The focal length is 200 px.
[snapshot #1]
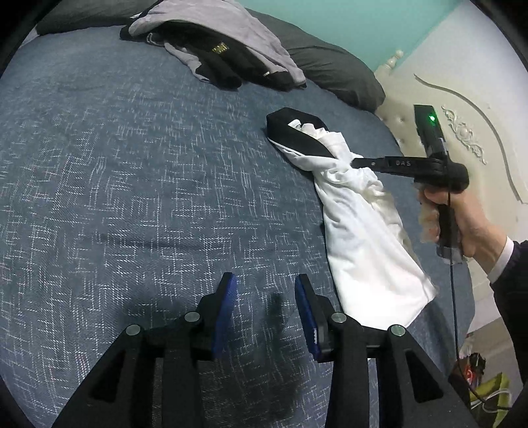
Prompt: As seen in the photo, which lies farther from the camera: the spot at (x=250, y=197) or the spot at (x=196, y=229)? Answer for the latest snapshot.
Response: the spot at (x=250, y=197)

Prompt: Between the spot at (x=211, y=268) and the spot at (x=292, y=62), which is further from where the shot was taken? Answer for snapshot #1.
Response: the spot at (x=292, y=62)

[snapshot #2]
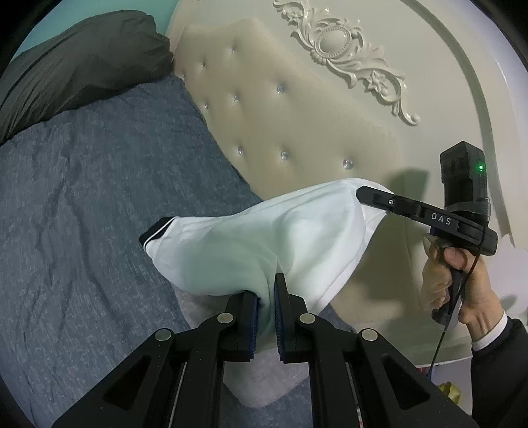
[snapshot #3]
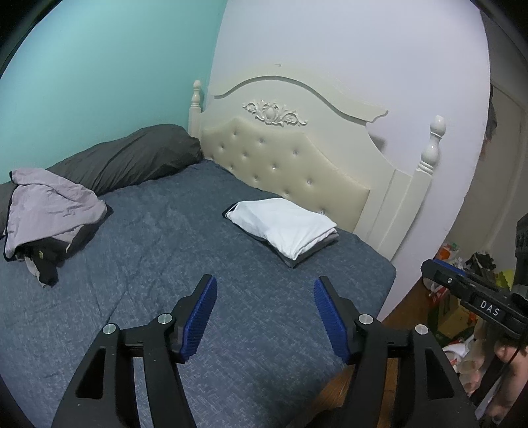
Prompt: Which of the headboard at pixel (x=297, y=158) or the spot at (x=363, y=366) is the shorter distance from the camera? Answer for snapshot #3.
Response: the spot at (x=363, y=366)

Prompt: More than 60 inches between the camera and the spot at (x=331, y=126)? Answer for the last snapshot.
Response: no

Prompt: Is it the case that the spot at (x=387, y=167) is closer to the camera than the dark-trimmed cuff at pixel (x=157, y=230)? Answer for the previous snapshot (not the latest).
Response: yes

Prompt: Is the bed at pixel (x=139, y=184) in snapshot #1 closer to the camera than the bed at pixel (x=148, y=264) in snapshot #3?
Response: yes

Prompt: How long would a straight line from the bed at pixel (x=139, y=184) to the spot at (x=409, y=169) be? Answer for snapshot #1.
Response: 11.2 inches

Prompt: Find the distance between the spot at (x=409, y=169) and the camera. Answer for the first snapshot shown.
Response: 7.7 inches

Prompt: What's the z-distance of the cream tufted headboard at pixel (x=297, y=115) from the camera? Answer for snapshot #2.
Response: 13.7 inches

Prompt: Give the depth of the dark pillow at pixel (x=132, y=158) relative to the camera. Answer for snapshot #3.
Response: 33.9 inches

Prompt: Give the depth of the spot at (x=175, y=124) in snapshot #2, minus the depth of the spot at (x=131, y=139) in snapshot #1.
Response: 13.0 inches

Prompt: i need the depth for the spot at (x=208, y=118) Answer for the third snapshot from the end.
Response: 8.5 inches

